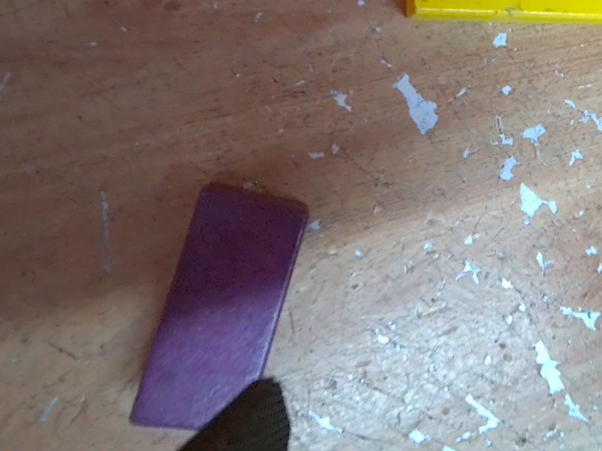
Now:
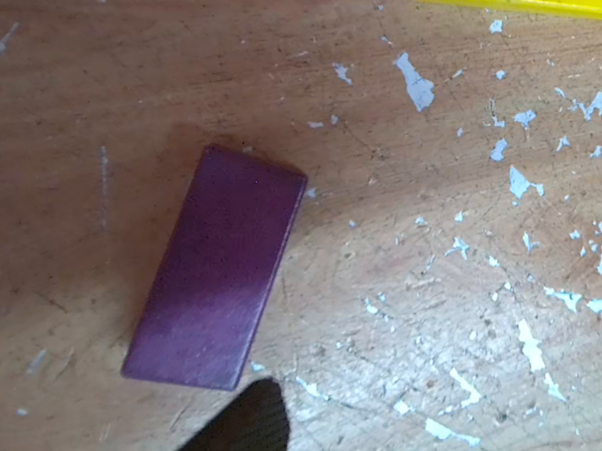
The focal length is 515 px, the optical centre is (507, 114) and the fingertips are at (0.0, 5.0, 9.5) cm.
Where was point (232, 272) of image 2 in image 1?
[237, 313]
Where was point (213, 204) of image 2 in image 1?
[214, 244]
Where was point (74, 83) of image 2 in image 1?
[70, 130]
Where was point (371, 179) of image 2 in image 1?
[376, 207]
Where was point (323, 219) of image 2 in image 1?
[329, 250]
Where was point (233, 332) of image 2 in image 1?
[240, 374]
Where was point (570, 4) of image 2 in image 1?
[577, 13]
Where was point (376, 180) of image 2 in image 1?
[381, 207]
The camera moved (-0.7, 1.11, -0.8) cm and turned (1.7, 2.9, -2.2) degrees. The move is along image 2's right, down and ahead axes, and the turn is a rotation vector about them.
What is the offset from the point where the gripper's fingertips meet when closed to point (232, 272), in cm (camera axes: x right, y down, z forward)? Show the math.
Match in image 1: (237, 313)
Lens distortion: small
With the camera's turn undone = (237, 313) rotated by (-1.7, -2.9, 2.2) degrees = (191, 325)
Disparity in y = 325 − 272 = 53 px
Pixels from centre = 325 − 114 = 211 px
Depth = (focal length × move down − pixels from centre × move ahead) ÷ disparity = (515 × 1.11 − 211 × (-0.8)) ÷ 53 = (571.65 − (-168.8)) ÷ 53 = 740.45 ÷ 53 = 14.0 cm
Right of the camera ≈ -7.5 cm
Down from the camera ≈ 4.1 cm
Offset = (right, down, depth) − fingertips = (-7.5, 4.1, 14.0) − (0.0, 5.0, 9.5) = (-7.5, -0.9, 4.5) cm
Between the fingers? no
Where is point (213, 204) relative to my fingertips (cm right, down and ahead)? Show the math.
Match in image 1: (214, 244)
Lens distortion: small
With the camera's turn undone = (214, 244) rotated by (-1.7, -2.9, 2.2) degrees = (171, 252)
Disparity in y = 252 − 204 = 48 px
Pixels from centre = 252 − 114 = 138 px
Depth = (focal length × move down − pixels from centre × move ahead) ÷ disparity = (515 × 1.11 − 138 × (-0.8)) ÷ 48 = (571.65 − (-110.4)) ÷ 48 = 682.05 ÷ 48 = 14.2 cm
Right of the camera ≈ -8.1 cm
Down from the camera ≈ 2.3 cm
Offset = (right, down, depth) − fingertips = (-8.1, 2.3, 14.2) − (0.0, 5.0, 9.5) = (-8.1, -2.7, 4.7) cm
Between the fingers? no
